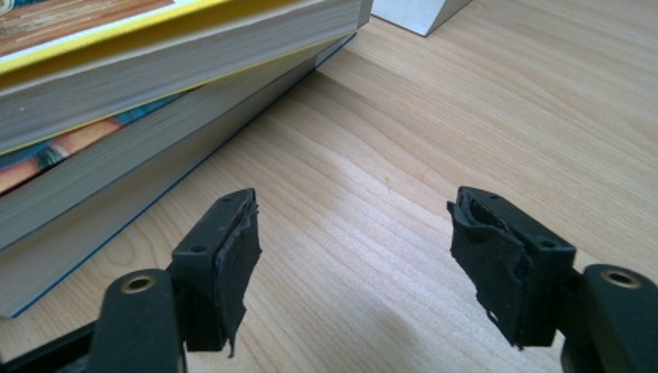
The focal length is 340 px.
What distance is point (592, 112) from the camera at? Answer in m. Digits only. 0.199
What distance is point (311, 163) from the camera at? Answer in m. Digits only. 0.168
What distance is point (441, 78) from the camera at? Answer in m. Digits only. 0.214
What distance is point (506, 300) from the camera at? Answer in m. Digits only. 0.066
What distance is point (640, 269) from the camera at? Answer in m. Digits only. 0.140
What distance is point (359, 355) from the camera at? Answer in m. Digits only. 0.117
